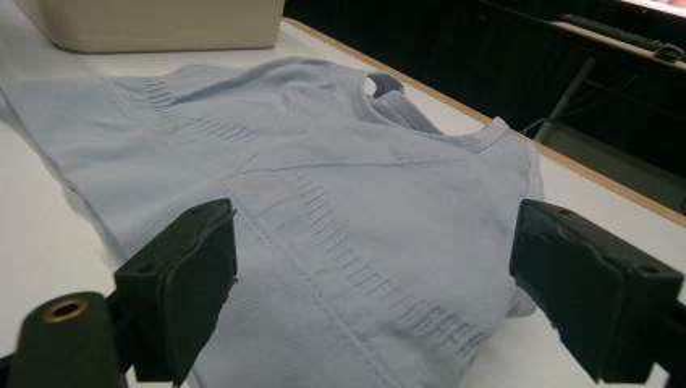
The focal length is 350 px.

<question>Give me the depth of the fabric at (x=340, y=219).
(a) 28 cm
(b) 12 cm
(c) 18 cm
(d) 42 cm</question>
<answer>(c)</answer>
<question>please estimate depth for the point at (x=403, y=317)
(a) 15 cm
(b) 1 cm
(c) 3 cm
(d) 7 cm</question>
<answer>(a)</answer>
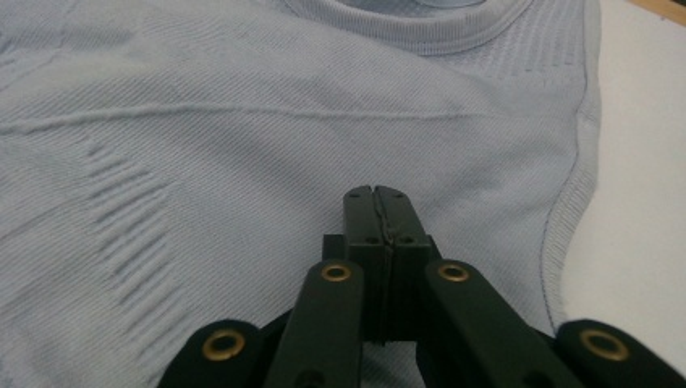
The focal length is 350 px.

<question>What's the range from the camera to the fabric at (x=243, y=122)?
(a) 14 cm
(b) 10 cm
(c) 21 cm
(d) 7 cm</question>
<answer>(b)</answer>
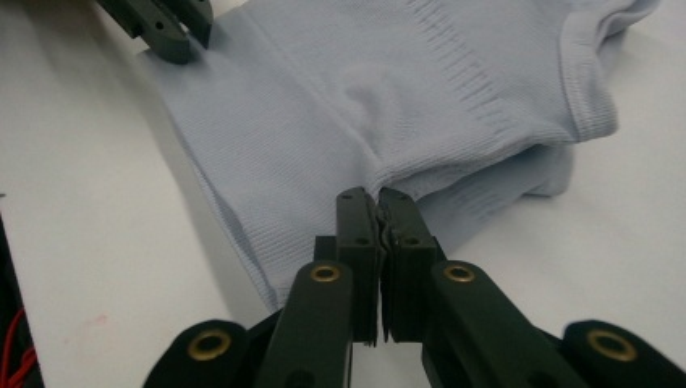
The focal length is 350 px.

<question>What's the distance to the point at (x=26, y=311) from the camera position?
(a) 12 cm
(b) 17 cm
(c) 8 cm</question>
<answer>(a)</answer>
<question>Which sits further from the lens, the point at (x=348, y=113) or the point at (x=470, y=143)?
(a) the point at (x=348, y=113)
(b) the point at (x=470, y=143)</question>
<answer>(a)</answer>
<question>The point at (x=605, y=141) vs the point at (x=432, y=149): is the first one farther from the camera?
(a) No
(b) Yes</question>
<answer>(b)</answer>
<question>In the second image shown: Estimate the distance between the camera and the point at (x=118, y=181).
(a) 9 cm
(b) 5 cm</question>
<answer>(a)</answer>
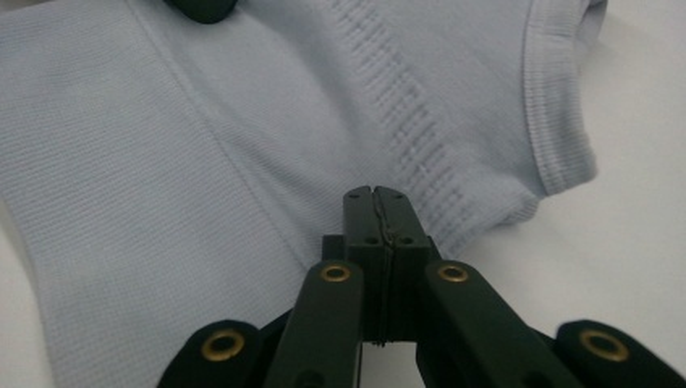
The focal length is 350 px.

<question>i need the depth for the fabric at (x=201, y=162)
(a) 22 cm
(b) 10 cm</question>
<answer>(b)</answer>
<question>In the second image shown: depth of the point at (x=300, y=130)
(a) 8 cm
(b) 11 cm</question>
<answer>(b)</answer>
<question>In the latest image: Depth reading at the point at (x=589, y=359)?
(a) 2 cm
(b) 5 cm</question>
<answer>(b)</answer>
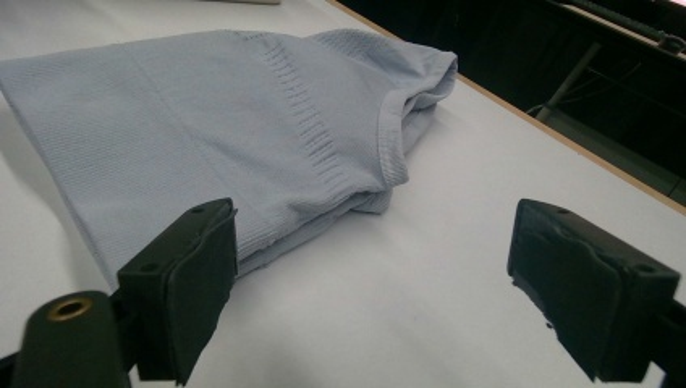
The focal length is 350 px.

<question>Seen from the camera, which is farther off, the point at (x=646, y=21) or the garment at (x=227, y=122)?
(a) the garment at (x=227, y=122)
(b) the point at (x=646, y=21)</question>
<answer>(b)</answer>
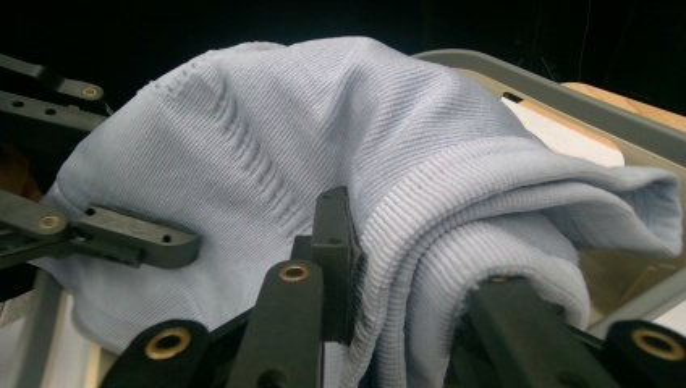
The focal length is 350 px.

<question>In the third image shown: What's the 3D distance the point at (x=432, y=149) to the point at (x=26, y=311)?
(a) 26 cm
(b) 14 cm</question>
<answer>(b)</answer>
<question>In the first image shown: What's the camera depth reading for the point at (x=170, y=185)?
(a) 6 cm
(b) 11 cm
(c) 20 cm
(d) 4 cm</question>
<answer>(c)</answer>
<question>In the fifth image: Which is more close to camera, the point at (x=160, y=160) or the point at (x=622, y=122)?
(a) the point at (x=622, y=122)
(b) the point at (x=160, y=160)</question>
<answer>(b)</answer>
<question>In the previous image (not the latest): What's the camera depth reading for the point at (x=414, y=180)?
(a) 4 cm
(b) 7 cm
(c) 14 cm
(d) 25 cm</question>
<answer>(d)</answer>
